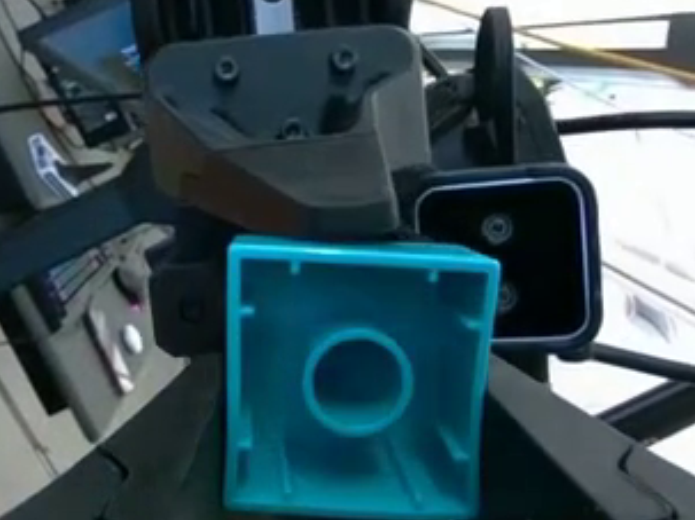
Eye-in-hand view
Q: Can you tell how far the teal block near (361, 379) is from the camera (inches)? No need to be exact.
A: 4 in.
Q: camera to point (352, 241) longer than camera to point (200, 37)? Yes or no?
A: No.
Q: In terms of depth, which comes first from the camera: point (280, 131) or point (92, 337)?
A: Point (280, 131).
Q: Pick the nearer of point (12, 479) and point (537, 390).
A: Point (537, 390).
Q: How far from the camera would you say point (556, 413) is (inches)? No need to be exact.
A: 3 in.
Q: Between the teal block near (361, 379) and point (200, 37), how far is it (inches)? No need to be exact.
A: 4 in.
